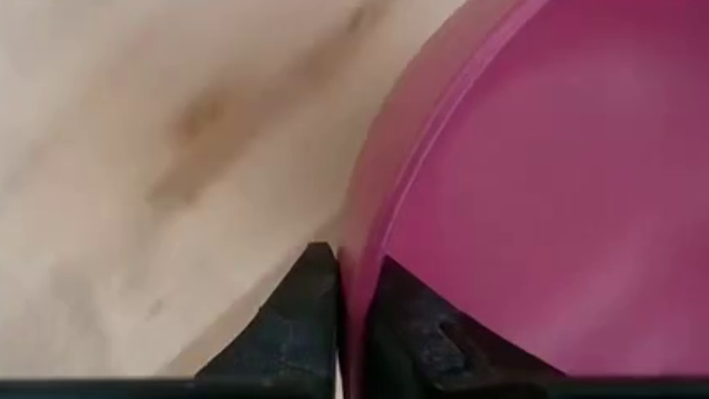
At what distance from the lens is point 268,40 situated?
161 millimetres

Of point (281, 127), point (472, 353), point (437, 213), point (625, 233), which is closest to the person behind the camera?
point (472, 353)

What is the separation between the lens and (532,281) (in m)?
0.140

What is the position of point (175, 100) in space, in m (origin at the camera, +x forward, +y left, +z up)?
(0.154, 0.053, 0.029)

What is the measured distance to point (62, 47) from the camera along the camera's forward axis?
13.7cm

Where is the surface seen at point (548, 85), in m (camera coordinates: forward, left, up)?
(0.122, -0.042, 0.025)

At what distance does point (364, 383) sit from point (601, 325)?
0.298ft

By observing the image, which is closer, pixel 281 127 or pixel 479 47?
pixel 479 47

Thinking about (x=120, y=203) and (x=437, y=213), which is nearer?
(x=437, y=213)

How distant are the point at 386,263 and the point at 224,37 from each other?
95mm

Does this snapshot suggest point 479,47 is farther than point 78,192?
No

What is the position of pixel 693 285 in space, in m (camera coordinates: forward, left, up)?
(0.152, -0.088, -0.022)

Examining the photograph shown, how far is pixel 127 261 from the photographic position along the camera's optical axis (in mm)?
161

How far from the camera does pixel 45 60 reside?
13.6 cm

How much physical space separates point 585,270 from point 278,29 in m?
0.109

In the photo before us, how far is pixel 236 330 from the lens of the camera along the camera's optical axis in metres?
0.183

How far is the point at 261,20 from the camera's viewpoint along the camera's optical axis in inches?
6.25

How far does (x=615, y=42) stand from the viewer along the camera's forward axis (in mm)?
122

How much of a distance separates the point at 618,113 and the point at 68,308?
160mm

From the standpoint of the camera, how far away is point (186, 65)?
0.501ft

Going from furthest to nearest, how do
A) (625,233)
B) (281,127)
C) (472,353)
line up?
(281,127) > (625,233) > (472,353)

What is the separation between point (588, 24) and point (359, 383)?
0.282 ft
